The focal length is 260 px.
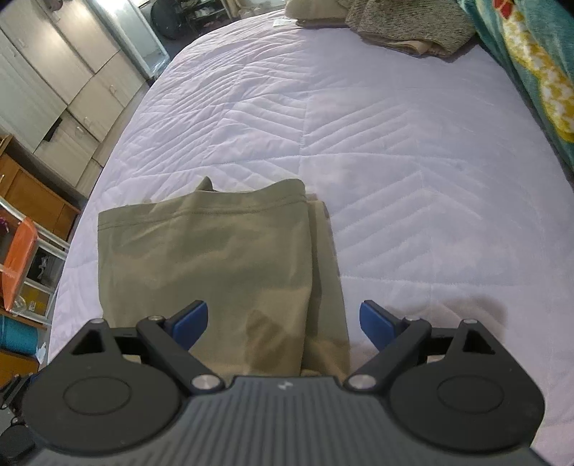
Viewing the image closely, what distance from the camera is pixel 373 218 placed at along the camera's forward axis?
0.238m

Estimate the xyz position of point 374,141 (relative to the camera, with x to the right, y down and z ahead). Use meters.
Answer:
(0.102, -0.112, 0.273)

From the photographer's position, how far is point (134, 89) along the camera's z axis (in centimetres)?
163.4

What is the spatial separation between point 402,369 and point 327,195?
0.212 m

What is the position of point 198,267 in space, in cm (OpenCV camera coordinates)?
(-7.3, 2.3, 22.4)

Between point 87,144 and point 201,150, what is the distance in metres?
1.615

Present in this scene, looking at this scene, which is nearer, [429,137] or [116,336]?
[116,336]

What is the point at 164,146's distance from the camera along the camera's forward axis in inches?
14.90

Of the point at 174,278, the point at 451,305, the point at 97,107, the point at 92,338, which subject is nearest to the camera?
the point at 92,338

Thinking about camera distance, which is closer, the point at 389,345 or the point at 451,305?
the point at 389,345

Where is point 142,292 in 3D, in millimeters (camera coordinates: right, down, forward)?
(-132, 48, 223)

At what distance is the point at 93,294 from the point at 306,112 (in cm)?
38.6

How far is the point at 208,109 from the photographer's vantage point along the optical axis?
0.384 metres

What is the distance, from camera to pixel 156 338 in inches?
2.97

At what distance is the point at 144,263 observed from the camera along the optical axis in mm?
233

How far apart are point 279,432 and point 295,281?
6.63 inches

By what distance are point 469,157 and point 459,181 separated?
40 mm

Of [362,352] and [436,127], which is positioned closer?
[362,352]

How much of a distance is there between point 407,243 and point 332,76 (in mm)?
280

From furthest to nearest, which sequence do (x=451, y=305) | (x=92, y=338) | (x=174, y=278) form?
(x=174, y=278)
(x=451, y=305)
(x=92, y=338)

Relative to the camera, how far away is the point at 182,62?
54.5cm

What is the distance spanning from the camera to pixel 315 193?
265 millimetres

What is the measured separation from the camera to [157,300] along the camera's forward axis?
0.217m
